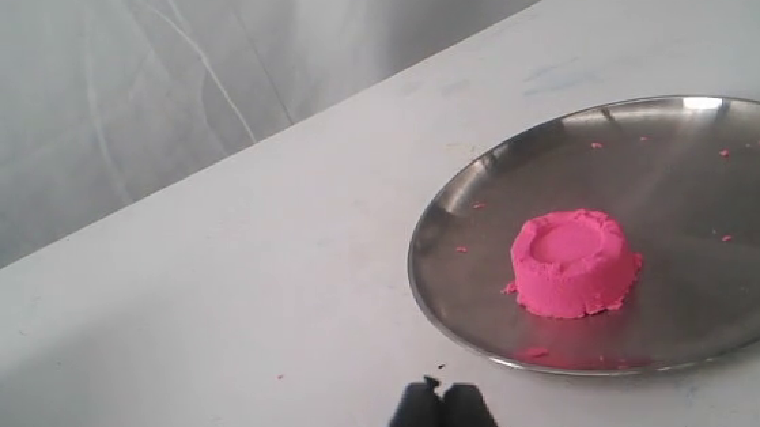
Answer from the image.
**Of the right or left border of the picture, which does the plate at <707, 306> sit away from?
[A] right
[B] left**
B

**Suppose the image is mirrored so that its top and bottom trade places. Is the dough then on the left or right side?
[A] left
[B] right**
B

